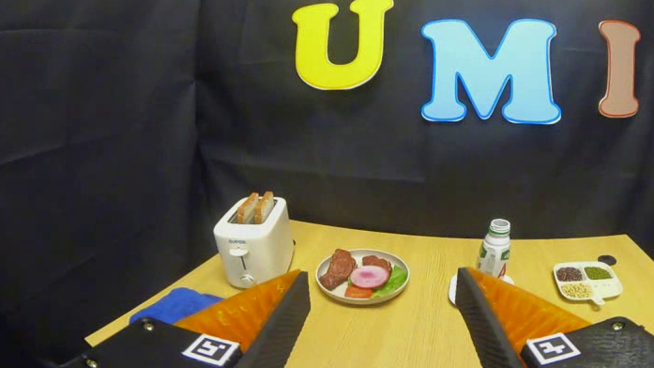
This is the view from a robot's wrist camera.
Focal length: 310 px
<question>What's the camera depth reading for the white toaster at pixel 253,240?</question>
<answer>57.8 cm</answer>
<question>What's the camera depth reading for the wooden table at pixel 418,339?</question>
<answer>45.5 cm</answer>
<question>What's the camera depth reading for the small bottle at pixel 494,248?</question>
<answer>47.2 cm</answer>
